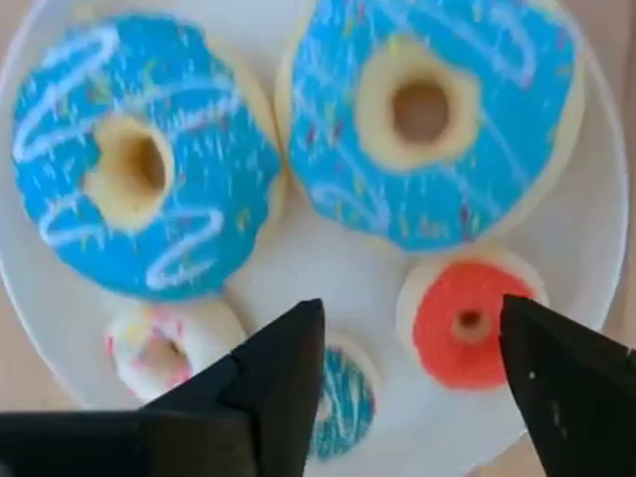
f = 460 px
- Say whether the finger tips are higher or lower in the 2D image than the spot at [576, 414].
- higher
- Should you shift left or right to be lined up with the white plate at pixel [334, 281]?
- left
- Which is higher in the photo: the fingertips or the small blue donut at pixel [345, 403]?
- the fingertips
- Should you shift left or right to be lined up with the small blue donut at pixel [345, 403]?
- left
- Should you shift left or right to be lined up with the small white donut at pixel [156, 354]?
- left
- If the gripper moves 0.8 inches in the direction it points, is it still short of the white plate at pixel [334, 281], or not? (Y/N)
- Y
